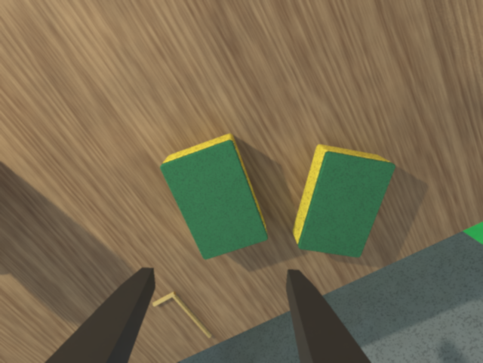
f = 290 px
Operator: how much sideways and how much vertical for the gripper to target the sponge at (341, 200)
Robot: right 3.9 inches, up 0.2 inches
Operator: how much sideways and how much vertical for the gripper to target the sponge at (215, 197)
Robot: left 0.4 inches, up 0.4 inches
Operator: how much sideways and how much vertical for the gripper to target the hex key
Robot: left 2.0 inches, down 5.4 inches
